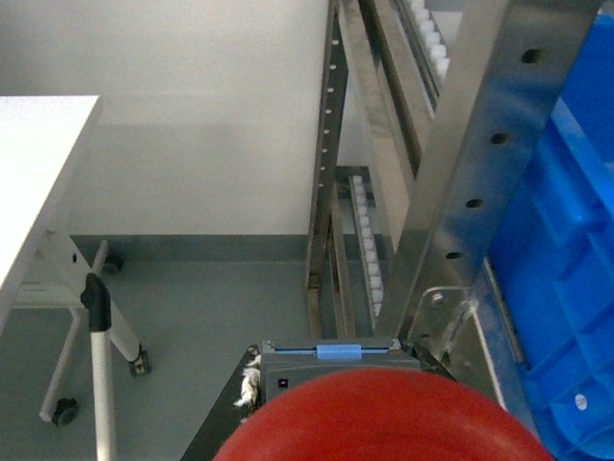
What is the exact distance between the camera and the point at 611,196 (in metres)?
0.283

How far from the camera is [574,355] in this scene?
1.049ft

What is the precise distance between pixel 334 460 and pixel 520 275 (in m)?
0.366

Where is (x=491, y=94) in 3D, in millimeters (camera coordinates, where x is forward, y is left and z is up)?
(277, -103, 77)

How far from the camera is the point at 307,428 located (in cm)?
6.7

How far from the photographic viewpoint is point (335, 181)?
117.3cm

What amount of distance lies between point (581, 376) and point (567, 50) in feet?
0.656

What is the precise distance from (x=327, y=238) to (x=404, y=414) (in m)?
1.224

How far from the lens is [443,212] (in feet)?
1.095

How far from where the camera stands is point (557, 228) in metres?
0.314

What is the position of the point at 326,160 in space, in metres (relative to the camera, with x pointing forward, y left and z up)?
(1.118, -0.043, 0.160)

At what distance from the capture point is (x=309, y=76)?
113.9cm

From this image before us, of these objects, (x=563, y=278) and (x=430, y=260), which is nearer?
(x=563, y=278)

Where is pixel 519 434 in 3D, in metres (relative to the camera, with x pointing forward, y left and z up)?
(0.069, -0.031, -0.030)

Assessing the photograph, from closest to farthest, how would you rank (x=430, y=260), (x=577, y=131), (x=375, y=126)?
1. (x=577, y=131)
2. (x=430, y=260)
3. (x=375, y=126)

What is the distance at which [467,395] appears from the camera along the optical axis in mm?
73

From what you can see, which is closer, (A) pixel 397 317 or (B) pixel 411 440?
(B) pixel 411 440

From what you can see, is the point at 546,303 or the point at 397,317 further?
the point at 397,317

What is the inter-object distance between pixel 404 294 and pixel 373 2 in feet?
1.851

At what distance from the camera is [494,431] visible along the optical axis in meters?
0.068

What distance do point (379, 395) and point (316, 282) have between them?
1.336 metres

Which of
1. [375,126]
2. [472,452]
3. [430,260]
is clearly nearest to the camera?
[472,452]

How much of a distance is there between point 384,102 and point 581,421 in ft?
1.480
